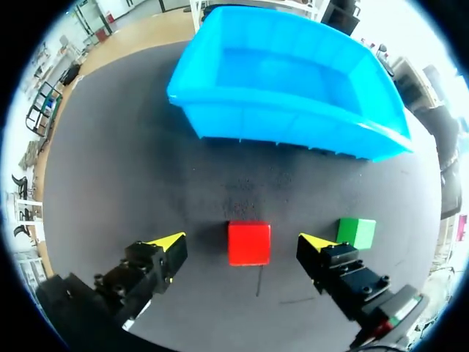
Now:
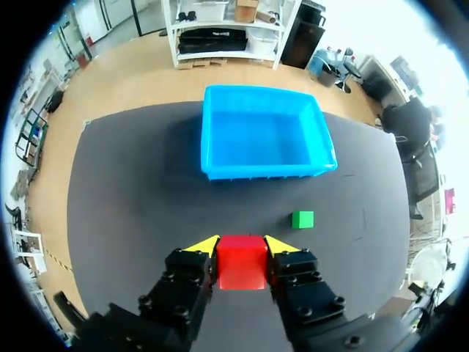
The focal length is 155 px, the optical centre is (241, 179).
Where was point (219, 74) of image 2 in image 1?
hidden
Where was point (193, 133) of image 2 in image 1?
hidden
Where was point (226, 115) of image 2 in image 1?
[243, 51]
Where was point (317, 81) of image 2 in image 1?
hidden
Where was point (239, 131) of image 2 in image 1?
[262, 71]
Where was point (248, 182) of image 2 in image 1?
[272, 151]
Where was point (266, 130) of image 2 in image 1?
[305, 77]
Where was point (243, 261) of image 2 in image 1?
moved
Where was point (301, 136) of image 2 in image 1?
[354, 99]
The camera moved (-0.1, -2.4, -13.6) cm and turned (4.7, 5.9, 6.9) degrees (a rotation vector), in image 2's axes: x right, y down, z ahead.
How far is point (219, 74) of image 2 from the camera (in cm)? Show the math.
Same point in image 1: hidden, so can't triangulate
Estimated depth ≈ 123.8 cm
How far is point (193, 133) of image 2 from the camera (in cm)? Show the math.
Same point in image 1: hidden, so can't triangulate
Estimated depth ≈ 29.2 cm
